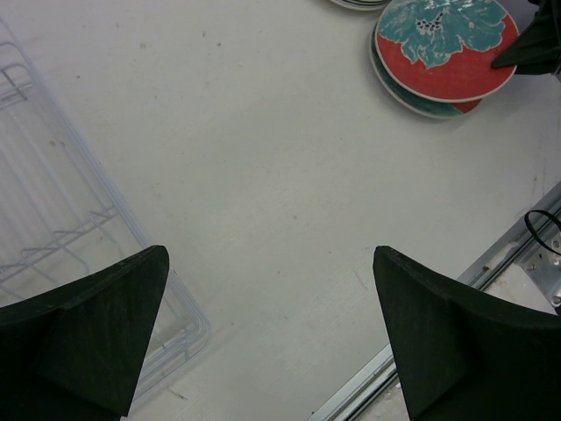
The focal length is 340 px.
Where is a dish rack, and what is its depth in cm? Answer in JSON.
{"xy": [68, 225], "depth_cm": 40.5}
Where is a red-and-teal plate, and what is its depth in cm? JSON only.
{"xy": [439, 46], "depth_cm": 53.3}
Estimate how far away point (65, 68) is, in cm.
45.1
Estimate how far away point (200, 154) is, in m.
0.461
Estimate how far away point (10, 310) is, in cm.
8.0
